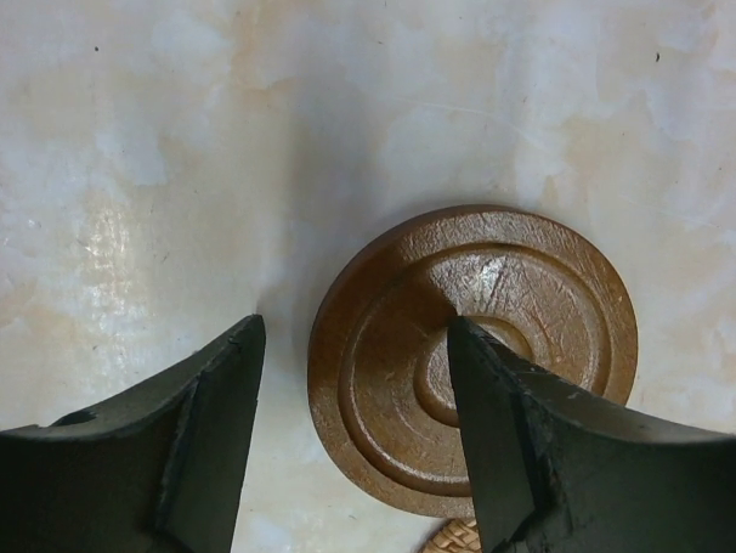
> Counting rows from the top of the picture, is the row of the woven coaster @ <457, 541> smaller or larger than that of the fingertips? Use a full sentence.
The row number is larger for the woven coaster @ <457, 541>.
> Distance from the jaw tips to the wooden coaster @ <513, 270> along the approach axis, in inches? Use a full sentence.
In the pointing direction, the distance still to close between the jaws and the wooden coaster @ <513, 270> is 0.4 inches.
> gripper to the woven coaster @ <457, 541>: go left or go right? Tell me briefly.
Measured against the claw, the woven coaster @ <457, 541> lies right.
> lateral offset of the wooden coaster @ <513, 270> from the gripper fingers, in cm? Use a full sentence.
The side-to-side move that centers the gripper on the wooden coaster @ <513, 270> is 4.7 centimeters right.
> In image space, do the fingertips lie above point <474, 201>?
No.
